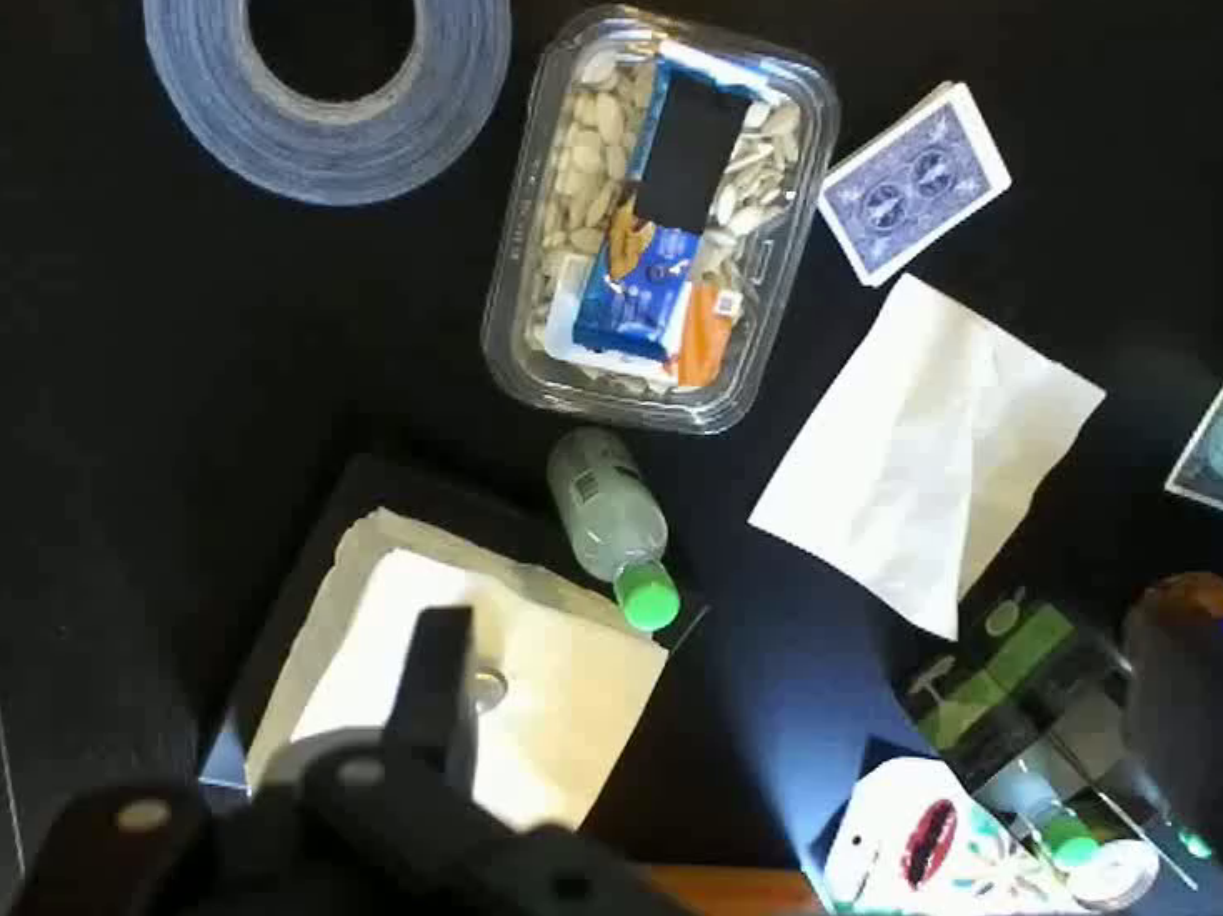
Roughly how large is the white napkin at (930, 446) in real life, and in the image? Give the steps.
Actual size: about 16.6 cm
Opposite edges: (851, 576), (1002, 331)
Size in pixels = sqrt((1002 - 851)^2 + (576 - 331)^2) = 288 px
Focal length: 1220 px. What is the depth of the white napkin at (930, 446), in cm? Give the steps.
Depth = focal length * actual size / size in pixels = 1220 * 16.6 / 288 = 70.3 cm
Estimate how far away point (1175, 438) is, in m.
0.747
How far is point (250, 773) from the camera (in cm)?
65.6
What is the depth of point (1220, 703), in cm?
13.8
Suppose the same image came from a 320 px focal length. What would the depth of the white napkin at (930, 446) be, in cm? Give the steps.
Depth = focal length * actual size / size in pixels = 320 * 16.6 / 288 = 18.4 cm
